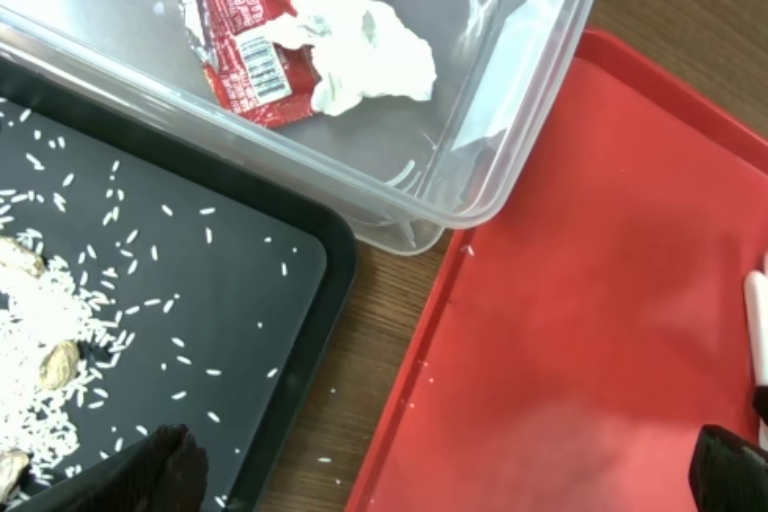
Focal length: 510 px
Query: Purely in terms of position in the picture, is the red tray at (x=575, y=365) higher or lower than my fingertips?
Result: In the picture, the red tray at (x=575, y=365) appears higher than the fingertips.
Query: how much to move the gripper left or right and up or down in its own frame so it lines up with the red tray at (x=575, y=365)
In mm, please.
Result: Go 79 millimeters to the right and 119 millimeters down.
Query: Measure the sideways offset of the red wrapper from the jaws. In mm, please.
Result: Just about 90 millimeters to the left.
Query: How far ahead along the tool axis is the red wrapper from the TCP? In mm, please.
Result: Still 188 millimeters.
